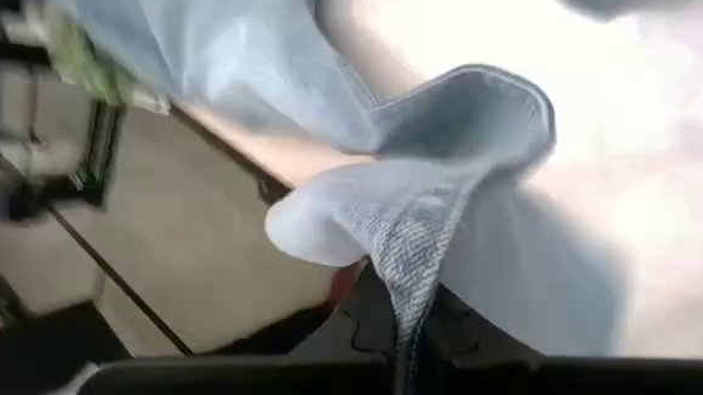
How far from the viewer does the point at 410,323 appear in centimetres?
7.8

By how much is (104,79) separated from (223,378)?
62.7 cm

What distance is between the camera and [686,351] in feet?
1.092

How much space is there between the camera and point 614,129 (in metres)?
0.339

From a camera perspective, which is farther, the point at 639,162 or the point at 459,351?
the point at 639,162

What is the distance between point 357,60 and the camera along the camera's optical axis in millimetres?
447

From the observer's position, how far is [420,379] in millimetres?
75

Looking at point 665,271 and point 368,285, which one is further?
point 665,271

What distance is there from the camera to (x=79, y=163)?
719 mm

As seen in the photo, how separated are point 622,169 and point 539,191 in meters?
0.069

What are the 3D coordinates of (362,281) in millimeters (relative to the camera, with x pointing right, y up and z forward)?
(2, -18, 87)

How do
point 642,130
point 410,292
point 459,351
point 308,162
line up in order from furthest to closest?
point 308,162 → point 642,130 → point 410,292 → point 459,351

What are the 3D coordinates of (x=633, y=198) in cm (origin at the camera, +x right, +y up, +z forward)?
(24.4, -0.1, 34.0)

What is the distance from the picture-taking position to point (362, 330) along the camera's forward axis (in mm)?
65

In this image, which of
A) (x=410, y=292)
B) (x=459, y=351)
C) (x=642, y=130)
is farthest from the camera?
(x=642, y=130)

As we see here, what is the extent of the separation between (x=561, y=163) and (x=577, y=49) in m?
0.099

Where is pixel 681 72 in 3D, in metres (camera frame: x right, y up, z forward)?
(0.259, 0.098, 0.311)

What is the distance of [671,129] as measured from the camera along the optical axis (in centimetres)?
31.9

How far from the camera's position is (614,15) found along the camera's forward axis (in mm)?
326

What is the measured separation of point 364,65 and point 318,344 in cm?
41.8

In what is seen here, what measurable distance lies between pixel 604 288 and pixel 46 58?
2.464 feet

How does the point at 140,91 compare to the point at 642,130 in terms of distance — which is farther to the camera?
the point at 140,91

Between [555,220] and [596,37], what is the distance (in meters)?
0.162
